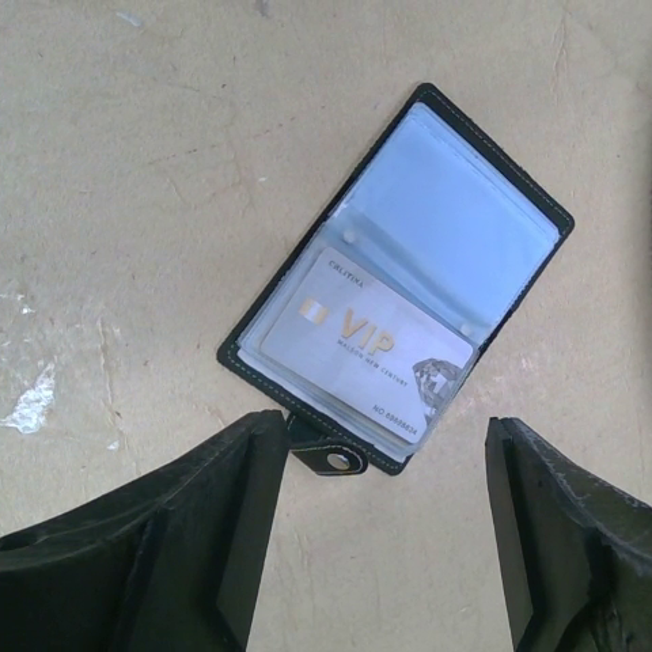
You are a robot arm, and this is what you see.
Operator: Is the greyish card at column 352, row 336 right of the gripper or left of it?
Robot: left
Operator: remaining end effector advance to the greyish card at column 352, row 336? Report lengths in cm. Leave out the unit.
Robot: 9.3
